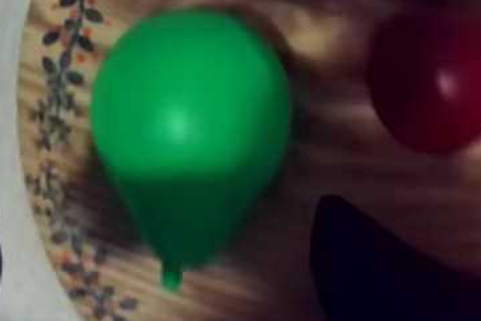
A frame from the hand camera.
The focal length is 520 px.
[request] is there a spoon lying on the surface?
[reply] no, there's no spoon in view.
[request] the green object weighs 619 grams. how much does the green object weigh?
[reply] 619 grams
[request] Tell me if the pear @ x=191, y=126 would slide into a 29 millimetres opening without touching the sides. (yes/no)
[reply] No
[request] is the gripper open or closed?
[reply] can't tell from this view
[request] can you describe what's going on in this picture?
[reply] a shiny green object, rounded at the top and tapering to a small nub at the bottom, lies on a wood-look surface with a leafy border pattern along the left. part of a dark red rounded thing shows at the upper right, and a dark, nearly black shape pokes in at the lower right. the shot is a bit blurry.
